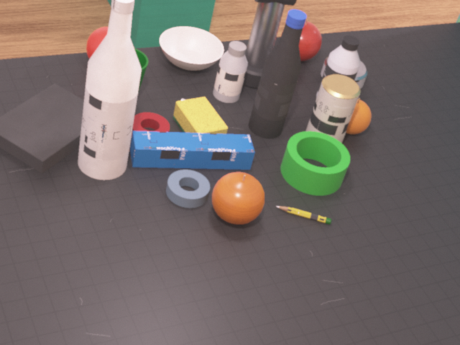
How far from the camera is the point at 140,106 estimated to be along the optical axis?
1.458 meters

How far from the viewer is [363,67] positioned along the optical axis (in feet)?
5.324

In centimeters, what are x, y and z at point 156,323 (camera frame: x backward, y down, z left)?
(-111.9, 20.0, 9.7)

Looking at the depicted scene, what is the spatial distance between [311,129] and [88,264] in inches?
18.93

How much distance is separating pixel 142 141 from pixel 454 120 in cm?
63.5

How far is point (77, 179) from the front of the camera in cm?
129.3

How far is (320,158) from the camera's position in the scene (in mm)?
1435

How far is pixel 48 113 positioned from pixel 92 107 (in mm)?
163

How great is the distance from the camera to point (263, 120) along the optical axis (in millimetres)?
1435

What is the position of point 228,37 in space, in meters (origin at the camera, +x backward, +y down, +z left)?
(-2.833, -0.453, 0.004)

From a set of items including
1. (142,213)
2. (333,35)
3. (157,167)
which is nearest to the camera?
(142,213)

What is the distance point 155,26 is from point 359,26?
815 mm

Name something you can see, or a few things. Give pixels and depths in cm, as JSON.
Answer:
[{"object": "box", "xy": [191, 150], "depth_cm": 133.6}, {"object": "sponge", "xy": [198, 117], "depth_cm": 140.4}]

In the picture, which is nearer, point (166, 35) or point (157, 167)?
point (157, 167)

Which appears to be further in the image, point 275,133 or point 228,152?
point 275,133

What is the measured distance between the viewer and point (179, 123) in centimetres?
143.2

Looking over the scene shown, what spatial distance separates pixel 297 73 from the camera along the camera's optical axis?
138.4 cm

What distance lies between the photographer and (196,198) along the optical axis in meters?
1.285
